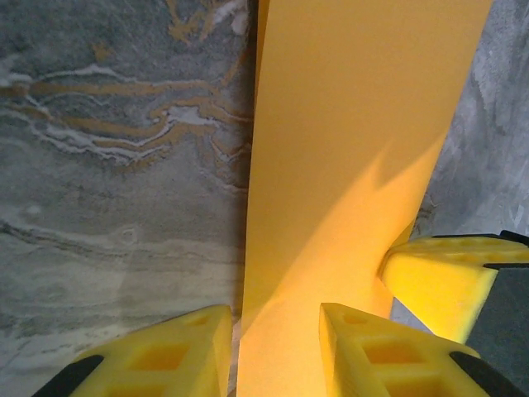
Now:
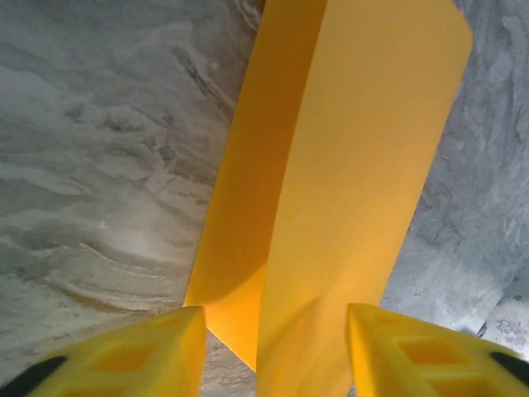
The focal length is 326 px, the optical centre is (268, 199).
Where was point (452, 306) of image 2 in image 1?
hidden
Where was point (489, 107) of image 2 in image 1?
[454, 116]
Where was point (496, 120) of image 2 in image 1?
[467, 124]
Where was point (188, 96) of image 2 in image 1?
[8, 254]
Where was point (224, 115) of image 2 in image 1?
[74, 253]
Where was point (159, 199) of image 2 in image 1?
[13, 369]
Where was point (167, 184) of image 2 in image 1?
[19, 349]
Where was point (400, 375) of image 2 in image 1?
on the gripper
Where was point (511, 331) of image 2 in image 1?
out of view
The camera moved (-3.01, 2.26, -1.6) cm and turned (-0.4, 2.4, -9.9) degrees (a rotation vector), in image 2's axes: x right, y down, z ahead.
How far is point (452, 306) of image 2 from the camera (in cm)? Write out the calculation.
Match in image 1: hidden, so can't triangulate
Depth by eye ≈ 32.0 cm
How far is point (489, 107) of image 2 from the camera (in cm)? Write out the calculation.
Match in image 1: (454, 116)
Lens distortion: small
Without the rotation = (454, 116) rotated by (0.4, -2.4, 9.9) degrees = (448, 147)
Parallax in x = 448 − 489 = -41 px
Pixels from centre = 448 − 268 = 180 px
Depth = (focal length × move right − pixels from centre × move ahead) ÷ parallax = (326 × (-3.01) − 180 × (-1.6)) ÷ (-41) = (-981.26 − (-288)) ÷ (-41) = -693.26 ÷ (-41) = 16.9 cm
